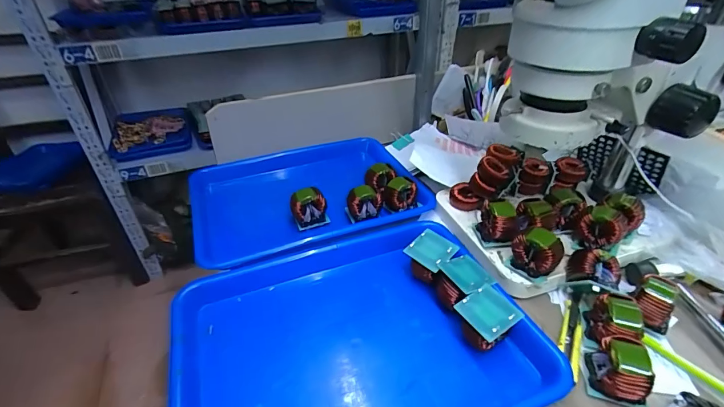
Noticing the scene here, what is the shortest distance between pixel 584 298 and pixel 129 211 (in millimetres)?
1386

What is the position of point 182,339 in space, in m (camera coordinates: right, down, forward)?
(-0.173, 0.131, 0.350)

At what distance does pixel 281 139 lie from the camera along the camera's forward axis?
665 millimetres

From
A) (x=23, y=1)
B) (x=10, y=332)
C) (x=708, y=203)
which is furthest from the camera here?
(x=10, y=332)

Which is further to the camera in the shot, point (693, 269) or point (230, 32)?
point (230, 32)

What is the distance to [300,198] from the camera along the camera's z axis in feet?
1.652

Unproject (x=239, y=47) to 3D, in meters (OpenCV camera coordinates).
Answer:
(-0.379, -0.483, 1.123)

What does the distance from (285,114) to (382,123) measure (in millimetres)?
187

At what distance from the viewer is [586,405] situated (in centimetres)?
32.1

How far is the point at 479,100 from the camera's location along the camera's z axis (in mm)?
702

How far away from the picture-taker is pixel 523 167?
52.0 cm

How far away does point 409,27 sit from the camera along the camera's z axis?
1292 mm

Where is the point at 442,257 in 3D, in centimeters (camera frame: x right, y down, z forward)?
(8.9, 6.1, 40.5)

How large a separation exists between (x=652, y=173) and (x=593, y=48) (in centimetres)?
30.1

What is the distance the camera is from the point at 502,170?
19.39 inches

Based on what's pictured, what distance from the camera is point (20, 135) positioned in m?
1.409

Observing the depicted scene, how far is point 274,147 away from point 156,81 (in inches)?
33.40

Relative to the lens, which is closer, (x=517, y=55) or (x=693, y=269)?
(x=517, y=55)

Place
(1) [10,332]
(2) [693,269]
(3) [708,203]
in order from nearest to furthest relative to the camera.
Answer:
(2) [693,269] < (3) [708,203] < (1) [10,332]

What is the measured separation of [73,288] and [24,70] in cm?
81.6

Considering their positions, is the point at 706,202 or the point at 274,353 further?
the point at 706,202

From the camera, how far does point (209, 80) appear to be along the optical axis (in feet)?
4.009

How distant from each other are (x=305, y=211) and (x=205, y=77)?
2.993 ft
